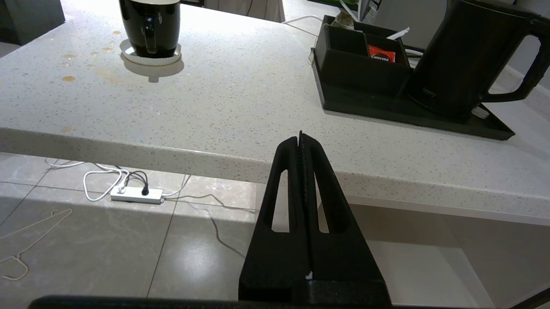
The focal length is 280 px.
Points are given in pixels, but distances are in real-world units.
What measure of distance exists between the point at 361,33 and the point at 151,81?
1.338 ft

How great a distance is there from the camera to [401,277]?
0.727 meters

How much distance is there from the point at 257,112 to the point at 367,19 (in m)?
0.507

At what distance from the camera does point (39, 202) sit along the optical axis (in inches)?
48.05

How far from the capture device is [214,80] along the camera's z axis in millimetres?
451

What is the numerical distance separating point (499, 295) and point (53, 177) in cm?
178.2

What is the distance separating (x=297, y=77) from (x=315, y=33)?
267 millimetres

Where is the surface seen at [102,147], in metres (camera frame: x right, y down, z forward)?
(-0.203, -0.008, 0.319)

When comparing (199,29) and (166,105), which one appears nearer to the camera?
(166,105)

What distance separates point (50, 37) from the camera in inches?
18.16

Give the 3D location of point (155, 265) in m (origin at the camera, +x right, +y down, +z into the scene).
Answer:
(-0.494, 0.454, 1.125)

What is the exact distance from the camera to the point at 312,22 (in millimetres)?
772

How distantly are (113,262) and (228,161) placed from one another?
41.82 inches

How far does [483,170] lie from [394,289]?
0.426m

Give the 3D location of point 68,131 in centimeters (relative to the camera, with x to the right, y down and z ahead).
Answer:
(-23.8, -2.6, 31.3)

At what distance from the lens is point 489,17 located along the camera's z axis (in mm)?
422

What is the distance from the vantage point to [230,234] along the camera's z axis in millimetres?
1279

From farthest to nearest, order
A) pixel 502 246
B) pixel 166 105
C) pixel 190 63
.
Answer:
1. pixel 502 246
2. pixel 190 63
3. pixel 166 105

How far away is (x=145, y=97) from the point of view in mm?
386

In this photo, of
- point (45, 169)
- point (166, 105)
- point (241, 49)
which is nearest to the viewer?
point (166, 105)

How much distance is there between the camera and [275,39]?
0.628 m

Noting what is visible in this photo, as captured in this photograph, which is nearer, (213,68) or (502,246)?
(213,68)

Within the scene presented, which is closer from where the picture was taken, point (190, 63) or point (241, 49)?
point (190, 63)
